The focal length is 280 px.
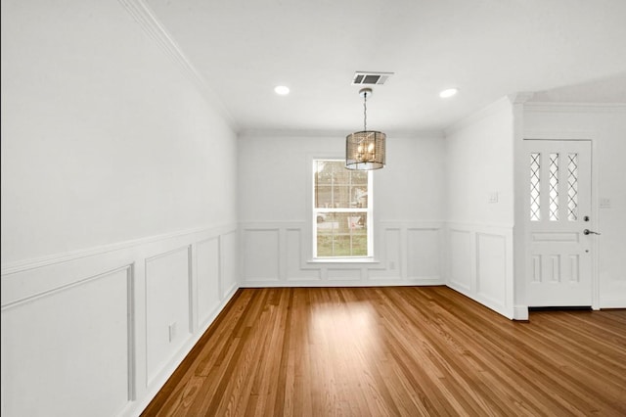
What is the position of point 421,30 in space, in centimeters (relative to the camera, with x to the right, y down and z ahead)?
(75, -123, 198)

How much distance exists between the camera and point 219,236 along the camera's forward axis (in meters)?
3.38

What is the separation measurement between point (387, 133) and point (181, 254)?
3.52 metres

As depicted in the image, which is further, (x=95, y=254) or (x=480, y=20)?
(x=480, y=20)

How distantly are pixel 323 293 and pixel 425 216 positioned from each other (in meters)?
2.04

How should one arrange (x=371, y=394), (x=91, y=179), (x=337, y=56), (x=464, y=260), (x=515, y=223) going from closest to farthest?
(x=91, y=179) → (x=371, y=394) → (x=337, y=56) → (x=515, y=223) → (x=464, y=260)

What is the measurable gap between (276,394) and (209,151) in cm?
236

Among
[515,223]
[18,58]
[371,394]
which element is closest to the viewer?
[18,58]

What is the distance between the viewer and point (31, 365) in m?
1.03

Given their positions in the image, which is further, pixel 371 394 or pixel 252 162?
pixel 252 162

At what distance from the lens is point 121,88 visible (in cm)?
155

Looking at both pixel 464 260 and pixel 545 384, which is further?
pixel 464 260

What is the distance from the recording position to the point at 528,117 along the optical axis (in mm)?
3406

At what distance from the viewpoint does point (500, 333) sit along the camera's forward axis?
9.15ft

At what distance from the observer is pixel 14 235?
0.96m

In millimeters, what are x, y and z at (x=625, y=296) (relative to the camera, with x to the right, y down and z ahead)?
(3769, 1056, 3434)

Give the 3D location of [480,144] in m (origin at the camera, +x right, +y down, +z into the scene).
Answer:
(2.18, -0.83, 3.71)

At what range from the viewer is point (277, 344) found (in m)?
2.56

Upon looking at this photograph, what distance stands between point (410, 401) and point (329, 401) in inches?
20.1

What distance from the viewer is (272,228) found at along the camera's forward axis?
175 inches

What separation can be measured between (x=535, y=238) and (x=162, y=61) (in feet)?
13.8

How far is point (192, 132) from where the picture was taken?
2568 millimetres

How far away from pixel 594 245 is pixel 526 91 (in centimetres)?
202
